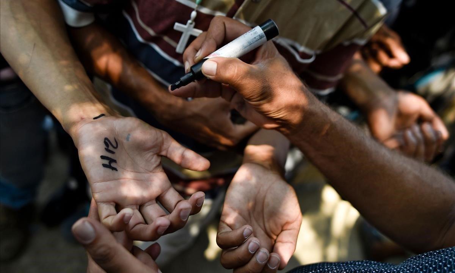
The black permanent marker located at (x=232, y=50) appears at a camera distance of 0.47 m.
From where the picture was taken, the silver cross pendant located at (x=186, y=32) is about 0.52 m away.
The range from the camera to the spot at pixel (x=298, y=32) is 0.54 m.
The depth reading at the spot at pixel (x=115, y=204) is 0.45 m.
